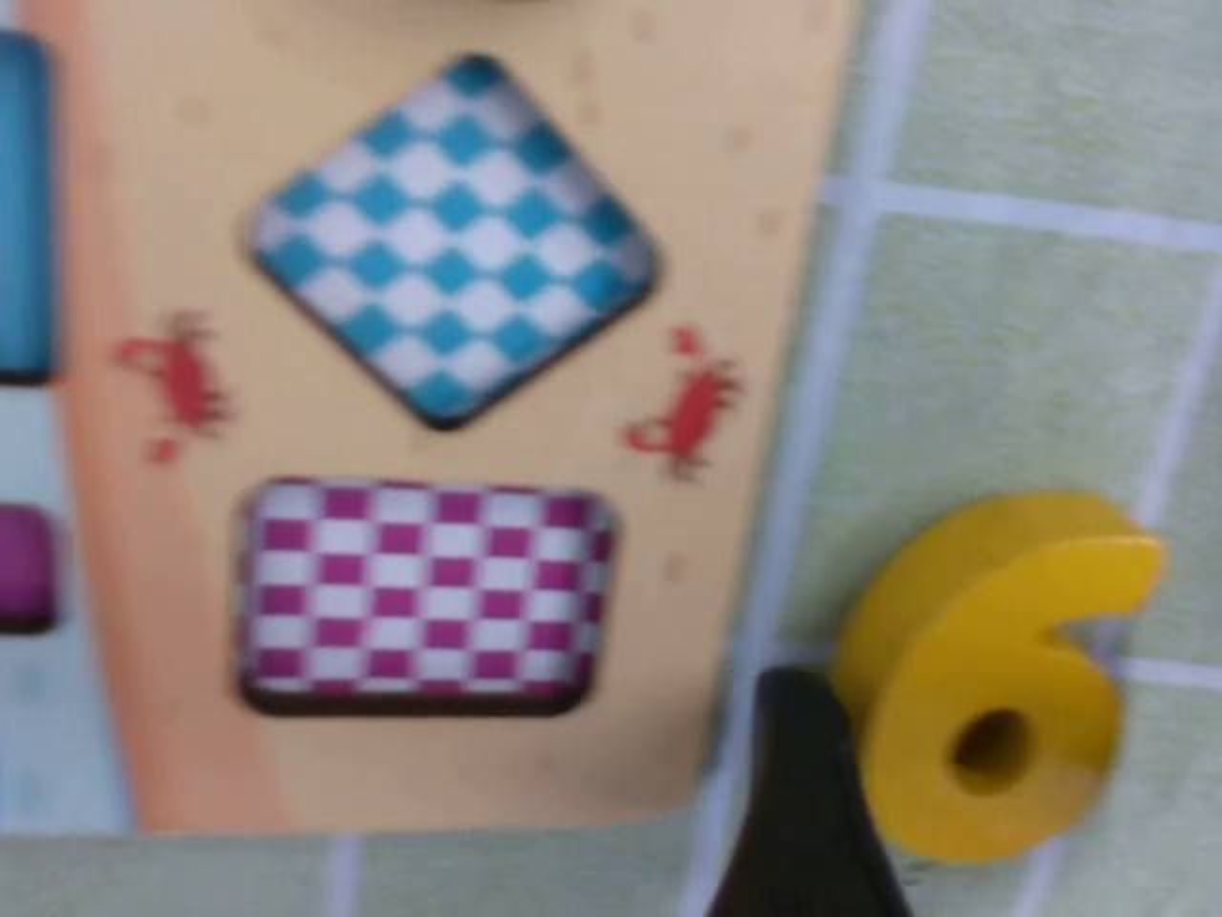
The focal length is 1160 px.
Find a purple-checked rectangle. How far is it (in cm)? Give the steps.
Position in the image: (424, 595)
Endpoints: (240, 594), (604, 606)
Size in the image = sqrt((604 - 240)^2 + (606 - 594)^2) = 364 px
True size: about 3.5 cm
Depth = focal length * true size / size in the image = 1160 * 3.5 / 364 = 11.2 cm
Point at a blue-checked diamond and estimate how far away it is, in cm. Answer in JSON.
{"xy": [453, 234], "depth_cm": 10.0}
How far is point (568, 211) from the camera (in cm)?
10.1
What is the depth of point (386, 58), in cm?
9.1
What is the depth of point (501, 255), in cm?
10.1
